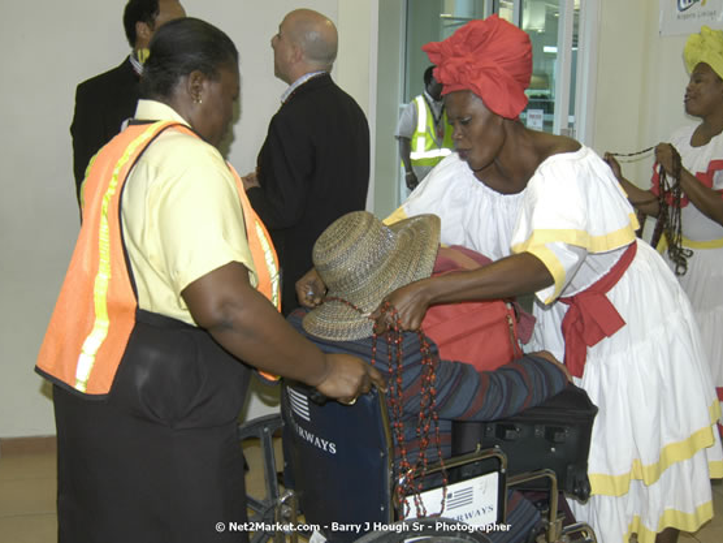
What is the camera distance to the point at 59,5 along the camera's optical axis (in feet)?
10.9

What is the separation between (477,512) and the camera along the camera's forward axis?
170 centimetres

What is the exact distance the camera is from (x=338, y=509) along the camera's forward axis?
1658 millimetres

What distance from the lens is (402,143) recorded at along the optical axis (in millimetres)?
4935

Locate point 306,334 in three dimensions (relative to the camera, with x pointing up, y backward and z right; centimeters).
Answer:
(-15, -172, -13)

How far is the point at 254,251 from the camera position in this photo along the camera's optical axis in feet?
4.88

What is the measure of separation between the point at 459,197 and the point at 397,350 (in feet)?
2.57

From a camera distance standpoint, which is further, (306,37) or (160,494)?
(306,37)

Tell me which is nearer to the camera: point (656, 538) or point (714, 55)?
point (656, 538)

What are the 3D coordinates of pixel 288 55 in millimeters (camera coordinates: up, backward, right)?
(894, -3070, -304)

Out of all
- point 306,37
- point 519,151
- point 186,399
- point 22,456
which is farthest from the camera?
point 22,456

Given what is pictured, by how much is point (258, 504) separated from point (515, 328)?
0.90 m

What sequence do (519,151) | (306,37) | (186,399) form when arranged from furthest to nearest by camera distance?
1. (306,37)
2. (519,151)
3. (186,399)

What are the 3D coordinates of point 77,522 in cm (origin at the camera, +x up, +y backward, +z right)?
(-53, -156, -60)

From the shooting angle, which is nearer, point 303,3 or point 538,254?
point 538,254

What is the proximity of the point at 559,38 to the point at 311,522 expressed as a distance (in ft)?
11.3

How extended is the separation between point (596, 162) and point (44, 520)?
2618mm

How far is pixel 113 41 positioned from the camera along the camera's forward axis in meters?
3.39

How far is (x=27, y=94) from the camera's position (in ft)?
11.1

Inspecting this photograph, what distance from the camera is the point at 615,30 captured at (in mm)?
4233

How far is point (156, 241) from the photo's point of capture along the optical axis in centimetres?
134

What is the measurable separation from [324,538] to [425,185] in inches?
41.4

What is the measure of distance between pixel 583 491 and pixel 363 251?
2.66 feet
